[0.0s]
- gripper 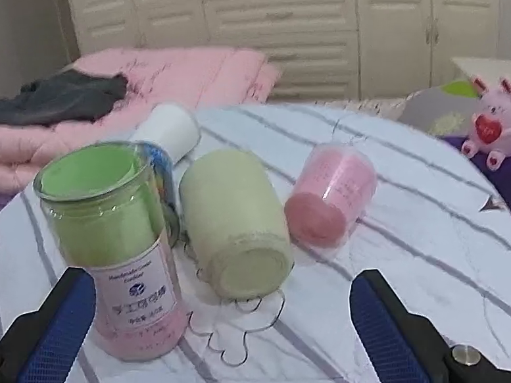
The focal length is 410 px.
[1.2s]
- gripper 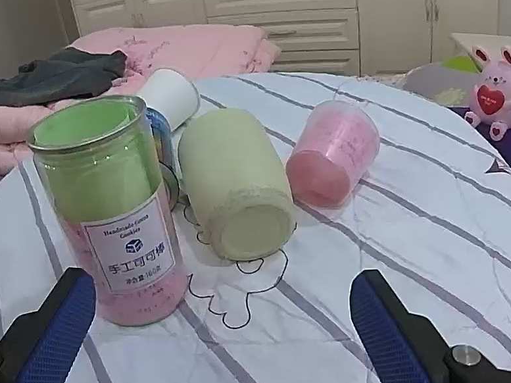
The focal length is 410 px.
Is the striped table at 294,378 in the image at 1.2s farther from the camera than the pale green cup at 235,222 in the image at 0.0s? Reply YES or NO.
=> NO
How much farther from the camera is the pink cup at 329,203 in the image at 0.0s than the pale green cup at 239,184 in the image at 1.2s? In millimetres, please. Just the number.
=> 40
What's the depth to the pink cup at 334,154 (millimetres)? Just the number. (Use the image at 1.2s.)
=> 288
